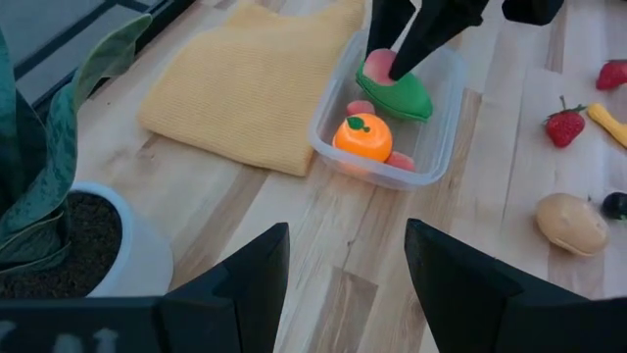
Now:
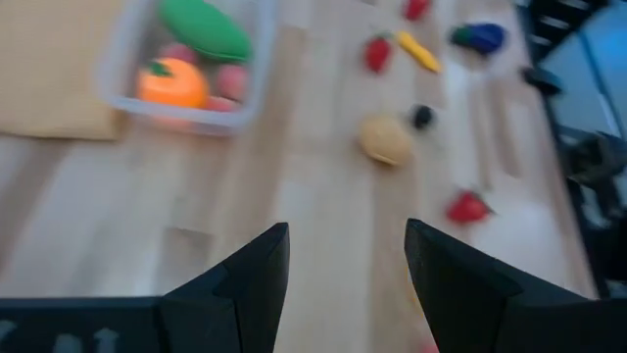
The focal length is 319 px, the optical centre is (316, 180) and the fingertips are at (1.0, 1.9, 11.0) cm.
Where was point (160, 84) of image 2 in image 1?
[355, 137]
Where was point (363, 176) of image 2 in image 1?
[539, 259]
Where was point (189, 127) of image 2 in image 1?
[367, 177]
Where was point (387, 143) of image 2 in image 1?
[578, 232]
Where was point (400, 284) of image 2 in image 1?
out of view
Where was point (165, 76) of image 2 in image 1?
[360, 130]
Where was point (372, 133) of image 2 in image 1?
[556, 215]
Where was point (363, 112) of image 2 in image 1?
[544, 189]
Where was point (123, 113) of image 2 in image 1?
[315, 154]
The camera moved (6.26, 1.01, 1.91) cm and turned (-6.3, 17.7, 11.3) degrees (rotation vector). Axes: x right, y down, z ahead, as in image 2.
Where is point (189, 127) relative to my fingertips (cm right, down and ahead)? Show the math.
Match in image 1: (367, 177)
Lens distortion: small
Corrected for the turn = (367, 177) rotated by (6.3, -17.7, -11.3) degrees = (263, 141)
Shift in x = 263 − 189 = 74 px
Pixels from centre = 263 − 316 = -53 px
Depth = (focal length × move right − pixels from centre × move ahead) / shift = (319 × 6.26 − (-53) × 1.91) / 74 = (1996.94 − (-101.23)) / 74 = 2098.17 / 74 = 28.4 cm
Right of the camera = (x − centre x) × depth / focal length = (189 − 316) × 28.4 / 319 = -11.3 cm
Down from the camera = (y − centre y) × depth / focal length = (127 − 180) × 28.4 / 319 = -4.7 cm
Offset = (right, down, depth) − fingertips = (-11.3, -4.7, 28.4) − (1.0, 1.9, 11.0) = (-12.3, -6.6, 17.4) cm
Between the fingers? no
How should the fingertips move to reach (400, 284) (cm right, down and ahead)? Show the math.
Match in image 1: out of view, so can't triangulate
Depth ≈ 27.1 cm
Right of the camera = (x − centre x) × depth / focal length = (400 − 316) × 27.1 / 319 = 7.1 cm
Down from the camera = (y − centre y) × depth / focal length = (284 − 180) × 27.1 / 319 = 8.8 cm
Offset = (right, down, depth) − fingertips = (7.1, 8.8, 27.1) − (1.0, 1.9, 11.0) = (6.1, 6.9, 16.1) cm
Between the fingers? no
